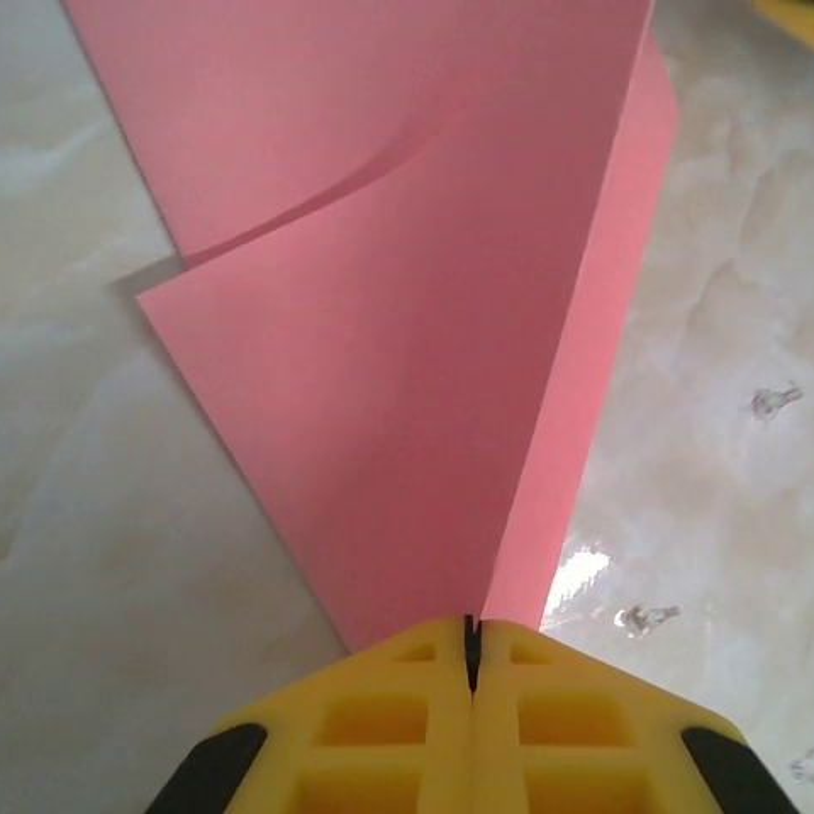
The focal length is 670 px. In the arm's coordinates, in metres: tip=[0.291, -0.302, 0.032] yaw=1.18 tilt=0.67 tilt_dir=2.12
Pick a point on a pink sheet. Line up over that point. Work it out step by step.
Pink sheet: at (412, 392)
Spot straight below the gripper: (429, 627)
Offset right in the image ≈ -0.003 m
Offset up in the image ≈ 0.039 m
Image right, in the arm's axes = (cos(yaw), sin(yaw)) = (cos(1.18), sin(1.18)) = (0.381, 0.925)
Image up, in the arm's axes = (-sin(yaw), cos(yaw)) = (-0.925, 0.381)
Move = offset right × image right + offset up × image up = -0.003 × (0.381, 0.925) + 0.039 × (-0.925, 0.381) = (-0.037, 0.012) m
Target = tip + move = (0.291, -0.302) + (-0.037, 0.012) = (0.254, -0.290) m
Distance to move = √((-0.037)² + 0.012²) = 0.039 m
Already lined up (within 0.02 m)? 0.039 ≥ 0.02, so no
